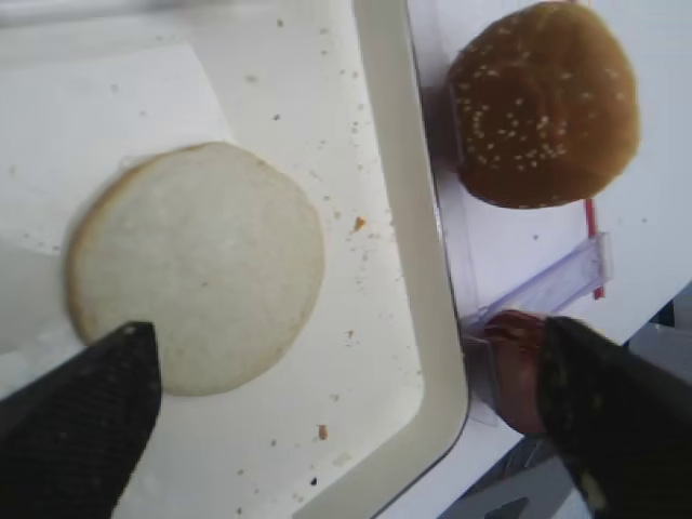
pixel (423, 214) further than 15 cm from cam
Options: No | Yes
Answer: Yes
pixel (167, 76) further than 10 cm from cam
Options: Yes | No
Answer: Yes
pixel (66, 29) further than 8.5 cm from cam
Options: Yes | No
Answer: Yes
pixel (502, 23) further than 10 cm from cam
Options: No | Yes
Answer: Yes
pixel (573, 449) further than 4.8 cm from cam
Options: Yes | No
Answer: Yes
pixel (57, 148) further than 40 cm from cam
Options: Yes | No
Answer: No
